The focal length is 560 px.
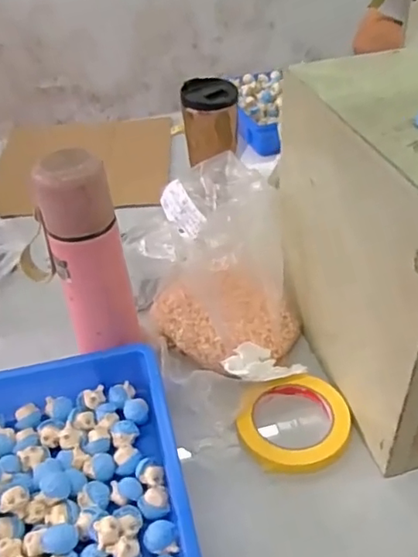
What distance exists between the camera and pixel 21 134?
105.5cm

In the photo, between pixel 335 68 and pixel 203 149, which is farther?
pixel 203 149

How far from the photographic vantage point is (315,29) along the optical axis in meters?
2.15

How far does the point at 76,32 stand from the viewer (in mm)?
1999

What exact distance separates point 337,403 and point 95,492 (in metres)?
0.25

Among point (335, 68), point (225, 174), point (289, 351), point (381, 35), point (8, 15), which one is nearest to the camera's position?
point (335, 68)

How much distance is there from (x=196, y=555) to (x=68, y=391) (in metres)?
0.23

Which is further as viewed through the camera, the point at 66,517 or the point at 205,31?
the point at 205,31

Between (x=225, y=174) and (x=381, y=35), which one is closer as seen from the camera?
(x=225, y=174)

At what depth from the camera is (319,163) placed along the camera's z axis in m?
0.52

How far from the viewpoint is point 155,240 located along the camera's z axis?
2.195 feet

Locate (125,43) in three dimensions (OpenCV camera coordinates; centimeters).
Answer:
(-29.7, -83.9, 204.2)

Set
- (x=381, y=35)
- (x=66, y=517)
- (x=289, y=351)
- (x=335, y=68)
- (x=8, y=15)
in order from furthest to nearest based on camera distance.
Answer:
(x=8, y=15), (x=381, y=35), (x=289, y=351), (x=335, y=68), (x=66, y=517)

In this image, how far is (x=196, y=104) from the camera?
73.0 centimetres

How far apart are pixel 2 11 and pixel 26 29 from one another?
9.0 centimetres

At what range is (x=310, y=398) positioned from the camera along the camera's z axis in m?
0.58

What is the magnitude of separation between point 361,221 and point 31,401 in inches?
14.36

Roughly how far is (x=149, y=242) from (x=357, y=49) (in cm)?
81.0

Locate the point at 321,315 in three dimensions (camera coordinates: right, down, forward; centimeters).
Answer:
(12.0, 4.0, 59.8)

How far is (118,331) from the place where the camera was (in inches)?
22.40

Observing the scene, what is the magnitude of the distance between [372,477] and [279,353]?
0.16m

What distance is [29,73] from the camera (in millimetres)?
2032

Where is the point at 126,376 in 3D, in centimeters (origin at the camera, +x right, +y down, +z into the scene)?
(-8.6, 10.2, 58.5)
